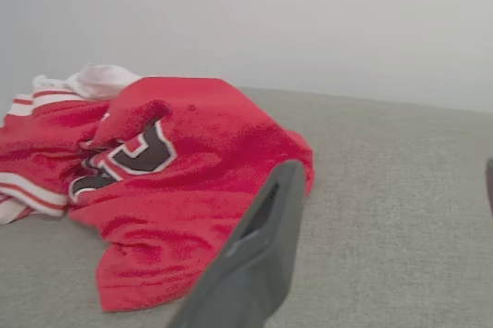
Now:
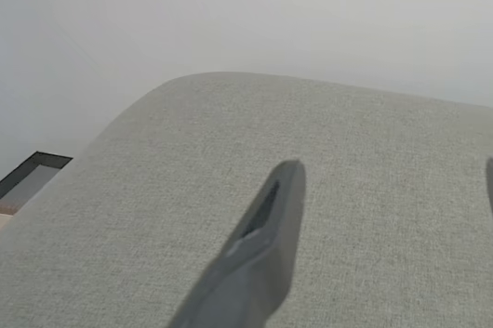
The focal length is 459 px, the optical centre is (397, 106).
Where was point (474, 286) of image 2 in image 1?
[434, 279]
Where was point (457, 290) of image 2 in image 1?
[415, 283]
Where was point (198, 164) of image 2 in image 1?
hidden
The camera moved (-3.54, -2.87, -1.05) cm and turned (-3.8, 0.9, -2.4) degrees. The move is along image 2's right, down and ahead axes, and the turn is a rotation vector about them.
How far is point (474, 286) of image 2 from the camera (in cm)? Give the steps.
Match in image 1: (434, 279)
Lens distortion: small
Corrected for the turn = (434, 279) rotated by (3.8, -0.9, 2.4) degrees = (420, 246)
Shift in x = 420 − 474 = -54 px
Pixels from centre = 420 − 397 = 23 px
Depth = (focal length × move right − pixels from centre × move ahead) ÷ shift = (459 × (-3.54) − 23 × (-1.05)) ÷ (-54) = (-1624.86 − (-24.15)) ÷ (-54) = -1600.71 ÷ (-54) = 29.6 cm
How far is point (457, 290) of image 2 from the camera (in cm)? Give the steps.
Match in image 1: (415, 283)
Lens distortion: small
Corrected for the turn = (415, 283) rotated by (3.8, -0.9, 2.4) degrees = (401, 249)
Shift in x = 401 − 457 = -56 px
Pixels from centre = 401 − 397 = 4 px
Depth = (focal length × move right − pixels from centre × move ahead) ÷ shift = (459 × (-3.54) − 4 × (-1.05)) ÷ (-56) = (-1624.86 − (-4.2)) ÷ (-56) = -1620.66 ÷ (-56) = 28.9 cm
